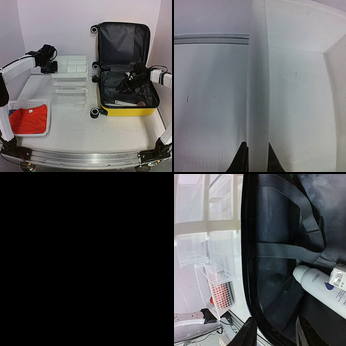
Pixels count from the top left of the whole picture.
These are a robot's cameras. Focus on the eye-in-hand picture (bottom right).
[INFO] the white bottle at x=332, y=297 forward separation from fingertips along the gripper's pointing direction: 6 centimeters.
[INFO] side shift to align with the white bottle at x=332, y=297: Right: 8 centimeters.
